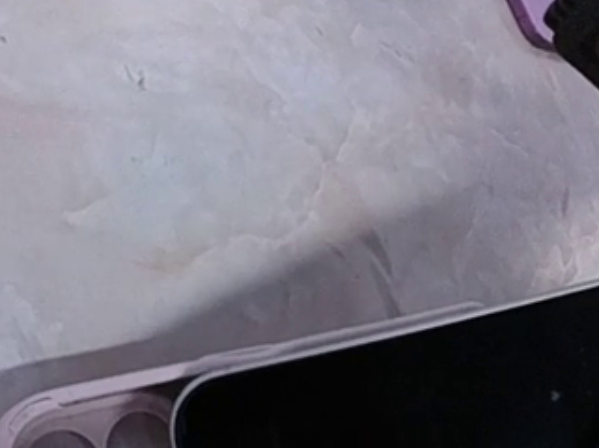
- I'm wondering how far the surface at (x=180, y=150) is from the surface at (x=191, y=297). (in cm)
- 3.8 centimetres
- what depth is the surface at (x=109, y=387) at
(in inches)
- 5.1 inches
